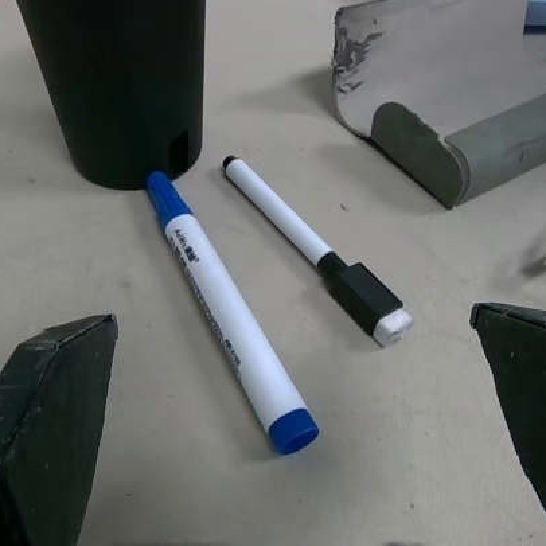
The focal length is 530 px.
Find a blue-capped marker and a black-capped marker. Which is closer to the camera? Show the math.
Blue-capped marker: pixel (229, 332), depth: about 15.6 cm
Black-capped marker: pixel (311, 250), depth: about 18.4 cm
Compare the depths: 15.6 < 18.4
Closer to the camera: blue-capped marker
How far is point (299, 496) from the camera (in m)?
0.14
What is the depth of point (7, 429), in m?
0.06
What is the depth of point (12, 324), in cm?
16.8
